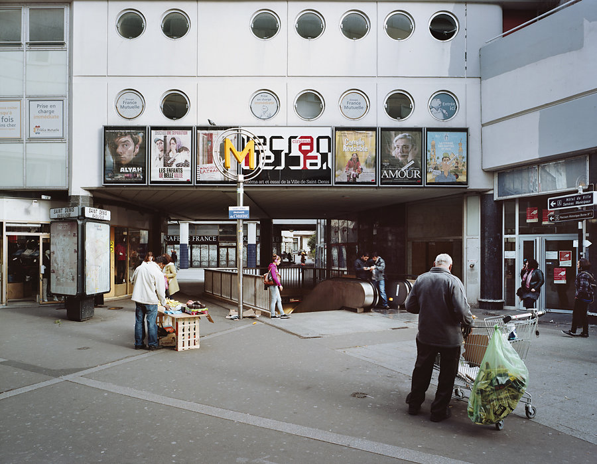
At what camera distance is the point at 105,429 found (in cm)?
429

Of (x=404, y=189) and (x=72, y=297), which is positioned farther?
(x=404, y=189)

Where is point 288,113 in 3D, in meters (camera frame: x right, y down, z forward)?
(-0.33, -3.82, 14.13)

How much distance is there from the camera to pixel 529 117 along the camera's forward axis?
41.4 ft

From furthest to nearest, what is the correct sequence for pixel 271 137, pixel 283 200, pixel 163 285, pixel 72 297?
pixel 283 200
pixel 271 137
pixel 72 297
pixel 163 285

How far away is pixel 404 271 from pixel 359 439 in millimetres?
14397

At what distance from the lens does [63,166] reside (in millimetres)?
14117

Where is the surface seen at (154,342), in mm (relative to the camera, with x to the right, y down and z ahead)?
(-2640, 2027, 7996)

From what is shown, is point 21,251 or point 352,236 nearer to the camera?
point 21,251

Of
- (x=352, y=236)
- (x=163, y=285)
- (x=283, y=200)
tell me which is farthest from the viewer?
(x=352, y=236)

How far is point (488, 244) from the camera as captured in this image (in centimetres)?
1405

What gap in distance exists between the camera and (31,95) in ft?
46.6

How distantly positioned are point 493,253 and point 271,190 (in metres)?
7.47

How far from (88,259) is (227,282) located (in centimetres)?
499

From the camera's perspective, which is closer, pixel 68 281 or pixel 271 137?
pixel 68 281

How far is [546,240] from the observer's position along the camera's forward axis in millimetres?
12727

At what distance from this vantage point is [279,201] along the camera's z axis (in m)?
18.0

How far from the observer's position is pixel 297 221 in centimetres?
3766

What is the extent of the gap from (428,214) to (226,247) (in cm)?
2743

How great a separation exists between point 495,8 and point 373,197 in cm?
737

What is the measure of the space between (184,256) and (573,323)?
35364 millimetres

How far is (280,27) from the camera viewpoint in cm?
1427

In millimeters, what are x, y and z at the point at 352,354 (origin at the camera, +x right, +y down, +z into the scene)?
(938, 2129, 7582)
